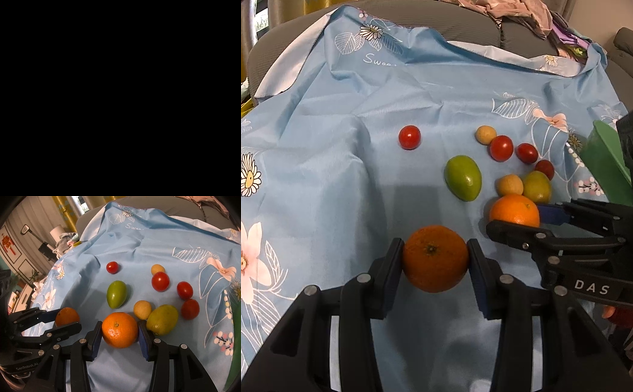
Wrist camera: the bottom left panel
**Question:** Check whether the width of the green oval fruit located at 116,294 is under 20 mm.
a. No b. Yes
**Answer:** a.

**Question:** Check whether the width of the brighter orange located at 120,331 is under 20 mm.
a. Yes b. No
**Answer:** b.

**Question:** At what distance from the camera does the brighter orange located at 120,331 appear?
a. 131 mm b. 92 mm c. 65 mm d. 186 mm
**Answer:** b.

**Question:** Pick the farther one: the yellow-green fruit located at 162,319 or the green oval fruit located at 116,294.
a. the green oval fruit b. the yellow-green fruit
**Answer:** a.

